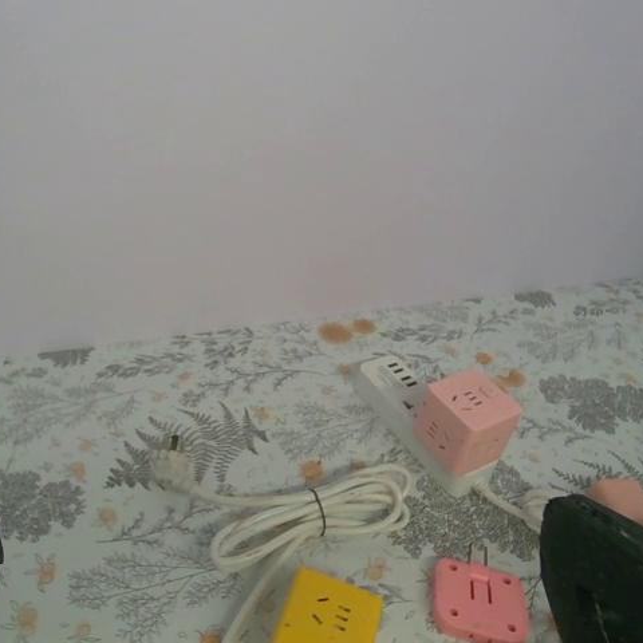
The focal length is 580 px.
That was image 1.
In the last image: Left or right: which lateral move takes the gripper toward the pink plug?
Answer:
right
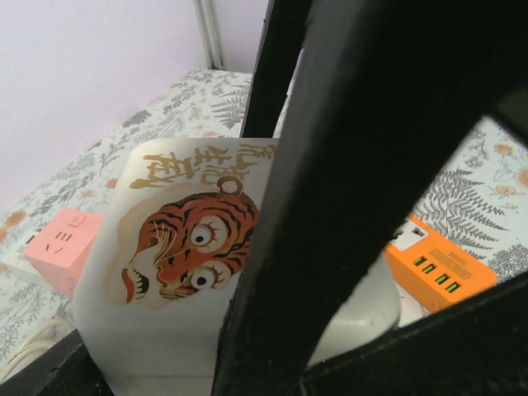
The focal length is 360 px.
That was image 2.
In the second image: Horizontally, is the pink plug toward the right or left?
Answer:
left
